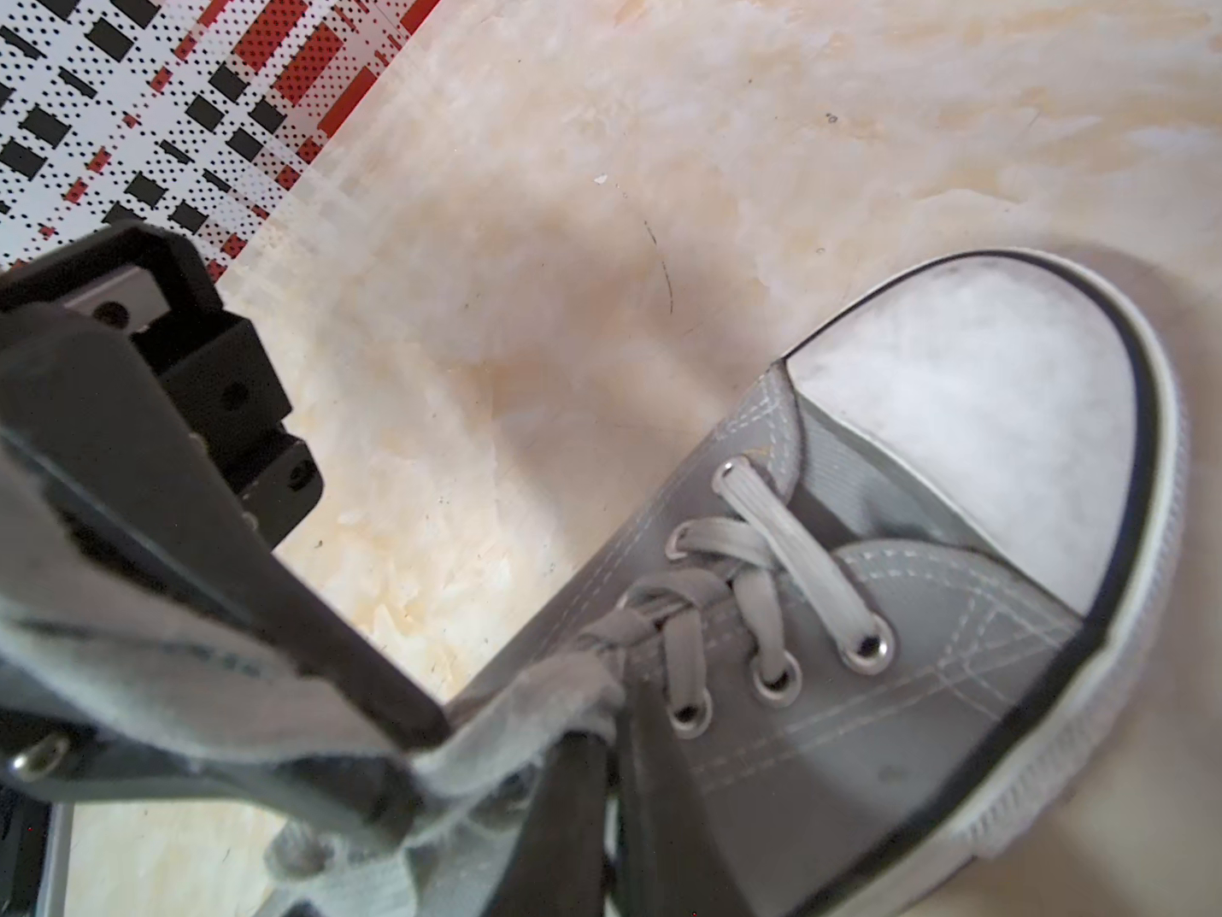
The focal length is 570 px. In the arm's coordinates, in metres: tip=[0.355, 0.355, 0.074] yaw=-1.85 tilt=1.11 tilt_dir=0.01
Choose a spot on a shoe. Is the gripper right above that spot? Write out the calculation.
Shoe: at (883, 586)
Where the gripper would land: (608, 729)
Gap right in the picture ≈ 0.045 m
Gap up in the picture ≈ 0.021 m
Picture right, in the arm's axes = (cos(yaw), sin(yaw)) = (cos(-1.85), sin(-1.85)) = (-0.276, -0.961)
Picture up, in the arm's axes = (-sin(yaw), cos(yaw)) = (0.961, -0.276)
Move = gap right × picture right + gap up × picture up = 0.045 × (-0.276, -0.961) + 0.021 × (0.961, -0.276) = (0.008, -0.049) m
New position = tip + move = (0.355, 0.355) + (0.008, -0.049) = (0.363, 0.306) m
Distance to move = √(0.008² + (-0.049)²) = 0.050 m
Lined up (within 0.02 m)? 0.050 ≥ 0.02, so no
